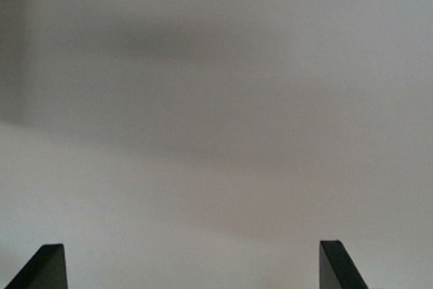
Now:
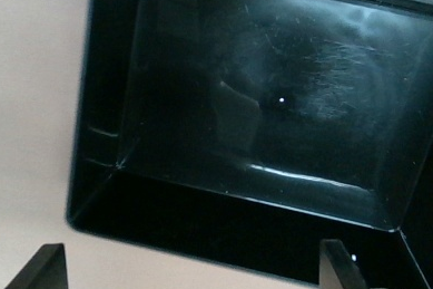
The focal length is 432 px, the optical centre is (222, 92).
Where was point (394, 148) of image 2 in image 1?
out of view
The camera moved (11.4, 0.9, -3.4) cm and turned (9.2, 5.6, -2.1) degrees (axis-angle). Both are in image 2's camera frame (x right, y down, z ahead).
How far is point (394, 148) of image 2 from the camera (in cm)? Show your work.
In image 1: out of view, so can't triangulate
Depth ~ 41.9 cm
